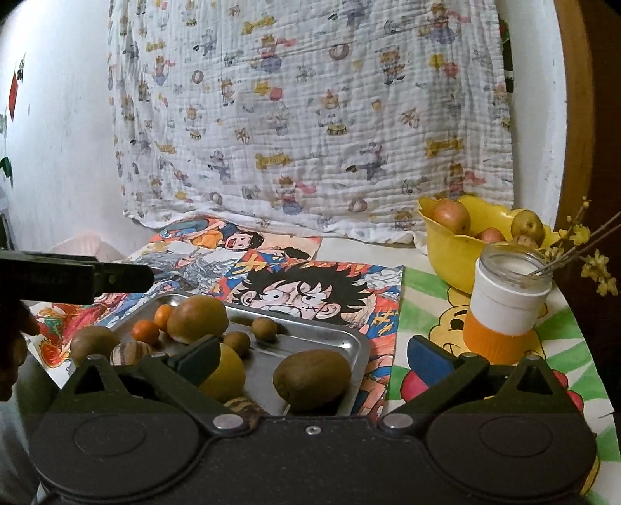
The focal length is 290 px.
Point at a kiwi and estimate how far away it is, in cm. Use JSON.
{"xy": [264, 328], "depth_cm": 30.4}
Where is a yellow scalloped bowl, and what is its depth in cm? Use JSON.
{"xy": [453, 255], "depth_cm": 33.2}
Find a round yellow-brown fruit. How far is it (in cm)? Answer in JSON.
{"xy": [199, 316], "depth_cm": 28.6}
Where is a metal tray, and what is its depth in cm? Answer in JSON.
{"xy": [298, 335], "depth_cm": 31.5}
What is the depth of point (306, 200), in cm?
54.1
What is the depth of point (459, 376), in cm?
7.3
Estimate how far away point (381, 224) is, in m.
0.529
